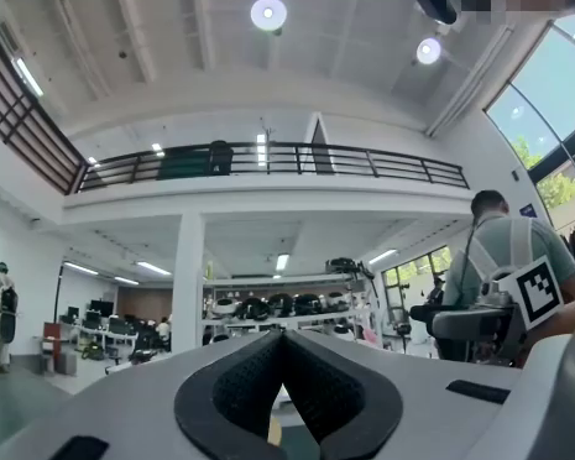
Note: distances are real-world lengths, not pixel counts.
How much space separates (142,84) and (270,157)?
4042 mm

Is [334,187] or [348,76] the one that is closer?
[334,187]

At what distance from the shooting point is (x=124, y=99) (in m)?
2.974

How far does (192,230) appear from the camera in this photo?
6.526 ft

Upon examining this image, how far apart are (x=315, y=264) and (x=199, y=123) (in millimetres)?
5456

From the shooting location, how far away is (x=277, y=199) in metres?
2.268

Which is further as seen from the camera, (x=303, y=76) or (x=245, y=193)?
(x=303, y=76)

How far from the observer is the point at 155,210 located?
2.006m

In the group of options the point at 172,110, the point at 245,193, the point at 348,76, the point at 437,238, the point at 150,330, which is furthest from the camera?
the point at 150,330

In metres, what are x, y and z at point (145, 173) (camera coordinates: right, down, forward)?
(-2.245, -0.924, 2.466)

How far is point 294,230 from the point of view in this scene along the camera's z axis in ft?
11.246

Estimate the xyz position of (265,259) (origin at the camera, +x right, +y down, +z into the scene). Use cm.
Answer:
(-57.9, 76.2, 481.8)

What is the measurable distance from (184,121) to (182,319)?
5.353m

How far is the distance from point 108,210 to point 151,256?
2.403 metres

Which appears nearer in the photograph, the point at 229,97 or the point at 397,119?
the point at 229,97

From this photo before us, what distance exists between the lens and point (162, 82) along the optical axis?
3.250 m

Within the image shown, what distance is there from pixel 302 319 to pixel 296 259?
3.164 m

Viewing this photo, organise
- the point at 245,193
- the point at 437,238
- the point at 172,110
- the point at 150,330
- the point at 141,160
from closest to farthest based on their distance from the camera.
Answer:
the point at 245,193
the point at 141,160
the point at 172,110
the point at 437,238
the point at 150,330

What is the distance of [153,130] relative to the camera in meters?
4.483

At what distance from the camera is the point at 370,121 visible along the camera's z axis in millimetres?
3826

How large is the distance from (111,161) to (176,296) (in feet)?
9.316

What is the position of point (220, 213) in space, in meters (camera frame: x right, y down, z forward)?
(-0.790, -0.203, 2.133)

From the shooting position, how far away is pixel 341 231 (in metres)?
3.728
